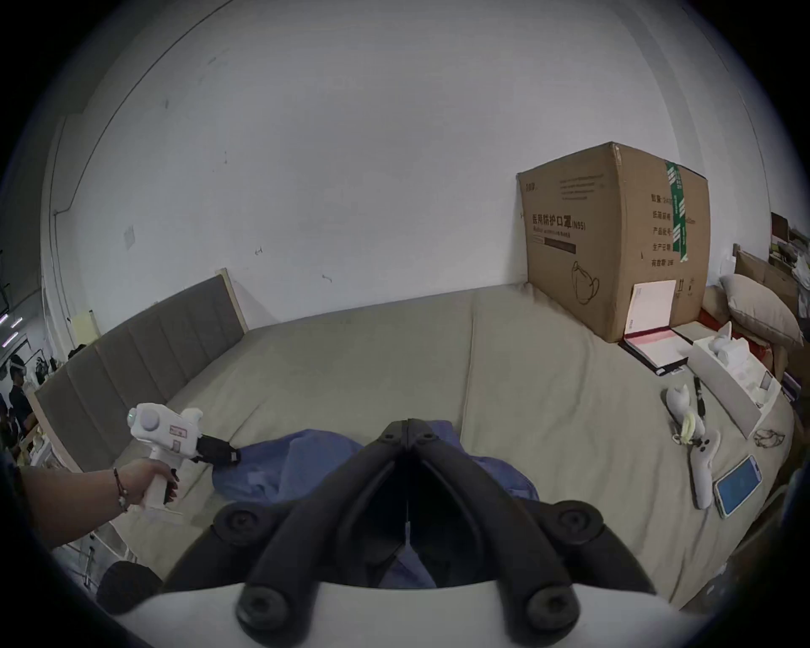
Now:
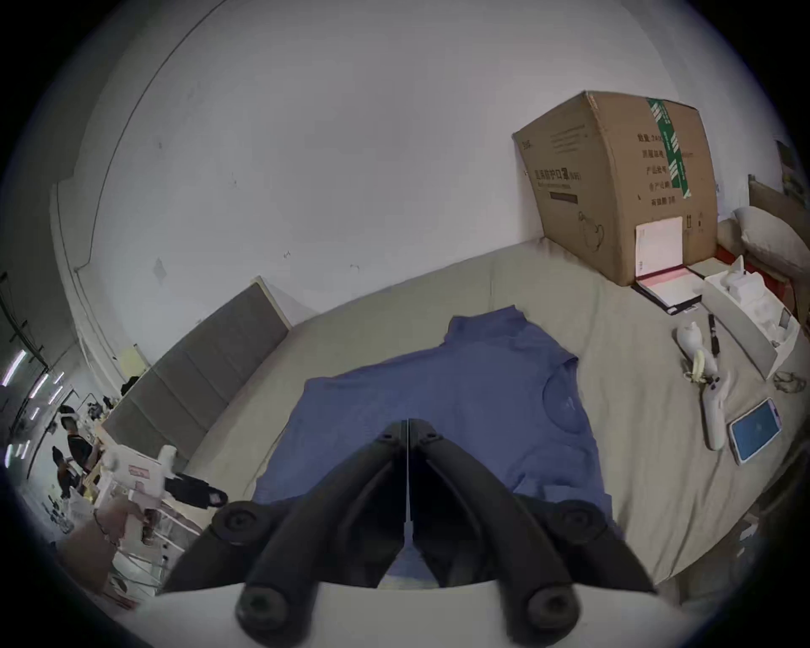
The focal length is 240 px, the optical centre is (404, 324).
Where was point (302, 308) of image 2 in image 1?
[263, 312]
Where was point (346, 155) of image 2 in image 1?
[345, 160]
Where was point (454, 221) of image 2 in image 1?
[440, 251]
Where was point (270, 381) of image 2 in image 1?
[214, 387]
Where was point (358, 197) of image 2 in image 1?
[347, 206]
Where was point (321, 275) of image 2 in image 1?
[290, 281]
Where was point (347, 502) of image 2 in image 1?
on the gripper
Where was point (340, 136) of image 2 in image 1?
[345, 138]
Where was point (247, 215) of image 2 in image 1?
[229, 200]
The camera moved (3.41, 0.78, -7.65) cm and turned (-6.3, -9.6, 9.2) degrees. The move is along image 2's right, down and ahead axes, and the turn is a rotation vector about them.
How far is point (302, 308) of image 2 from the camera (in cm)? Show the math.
In image 1: (263, 312)
Lens distortion: too large to triangulate
Depth ≈ 135.2 cm
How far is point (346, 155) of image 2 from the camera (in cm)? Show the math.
In image 1: (345, 160)
Lens distortion: too large to triangulate
Depth ≈ 89.4 cm
